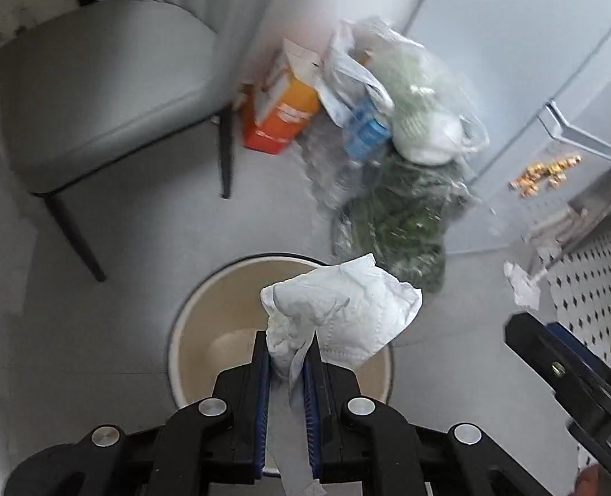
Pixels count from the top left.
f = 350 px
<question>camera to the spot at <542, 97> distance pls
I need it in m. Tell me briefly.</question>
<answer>The depth of the spot at <542, 97> is 0.491 metres.</answer>
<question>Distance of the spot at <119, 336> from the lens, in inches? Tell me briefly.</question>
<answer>From where the picture was taken, the spot at <119, 336> is about 26.5 inches away.</answer>
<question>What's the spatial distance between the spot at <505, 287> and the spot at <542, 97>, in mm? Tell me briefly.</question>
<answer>The spot at <505, 287> and the spot at <542, 97> are 761 millimetres apart.</answer>
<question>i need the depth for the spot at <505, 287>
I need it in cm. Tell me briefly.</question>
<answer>Along the camera's viewing axis, the spot at <505, 287> is 107.4 centimetres out.</answer>
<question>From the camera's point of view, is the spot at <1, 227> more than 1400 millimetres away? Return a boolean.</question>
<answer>False</answer>
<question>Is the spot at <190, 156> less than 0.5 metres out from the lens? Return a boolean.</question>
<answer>False</answer>
